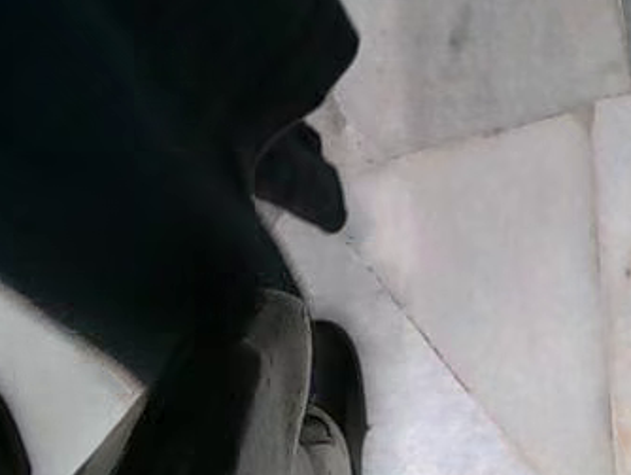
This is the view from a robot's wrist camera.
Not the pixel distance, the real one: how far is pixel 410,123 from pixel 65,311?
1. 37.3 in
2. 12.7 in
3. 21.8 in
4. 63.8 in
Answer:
3.
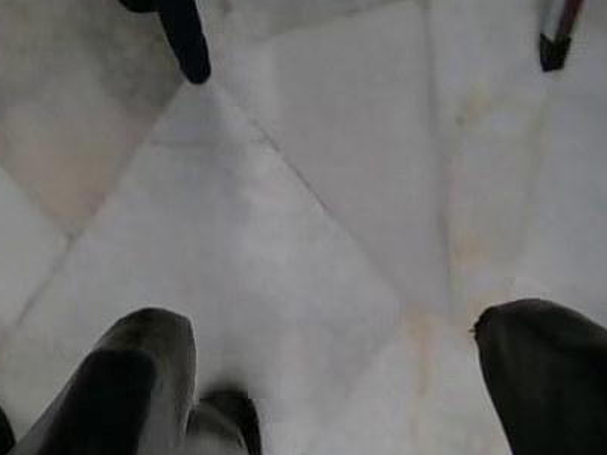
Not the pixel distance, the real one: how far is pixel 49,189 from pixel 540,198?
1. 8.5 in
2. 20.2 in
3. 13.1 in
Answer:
2.
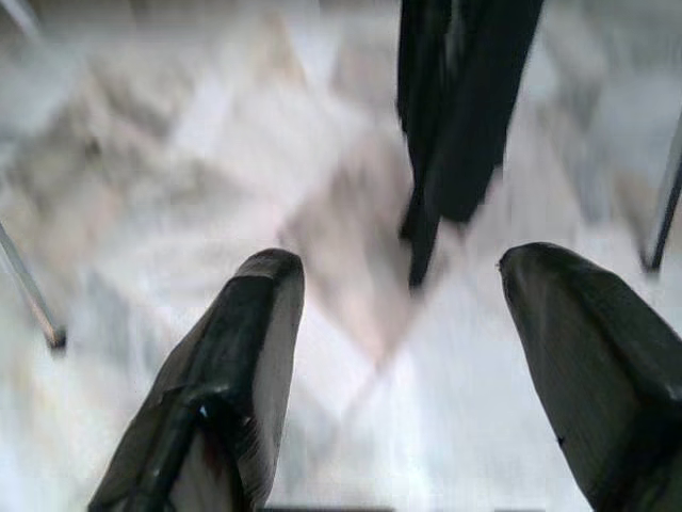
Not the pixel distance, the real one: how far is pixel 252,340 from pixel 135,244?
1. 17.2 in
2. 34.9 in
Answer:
2.
